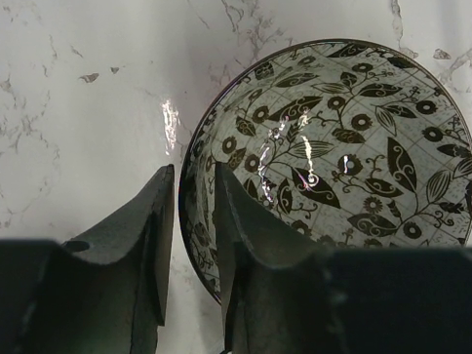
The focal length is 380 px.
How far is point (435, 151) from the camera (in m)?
0.158
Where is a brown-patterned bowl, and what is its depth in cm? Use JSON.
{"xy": [335, 131], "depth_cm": 18.3}
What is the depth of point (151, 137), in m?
0.220
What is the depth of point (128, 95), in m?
0.217
